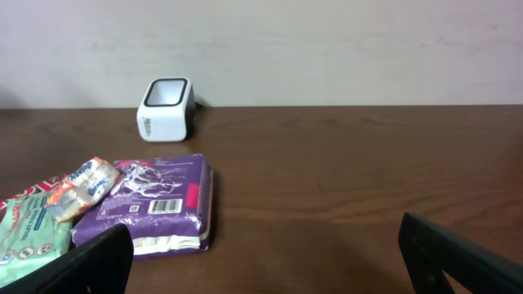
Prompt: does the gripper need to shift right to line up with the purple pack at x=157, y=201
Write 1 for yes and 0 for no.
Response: 0

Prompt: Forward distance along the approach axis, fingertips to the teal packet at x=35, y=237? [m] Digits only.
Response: 0.135

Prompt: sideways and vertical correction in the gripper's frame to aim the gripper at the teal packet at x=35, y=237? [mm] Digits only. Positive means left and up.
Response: (233, -128)

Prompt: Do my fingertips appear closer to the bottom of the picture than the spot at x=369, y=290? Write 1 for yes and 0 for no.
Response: 0

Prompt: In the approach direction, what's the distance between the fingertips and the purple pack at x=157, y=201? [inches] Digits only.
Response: 6.0

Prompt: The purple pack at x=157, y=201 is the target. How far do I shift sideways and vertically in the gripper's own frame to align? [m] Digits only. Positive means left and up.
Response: (0.106, -0.095)

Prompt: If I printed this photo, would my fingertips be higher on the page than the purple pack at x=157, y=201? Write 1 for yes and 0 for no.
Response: 0

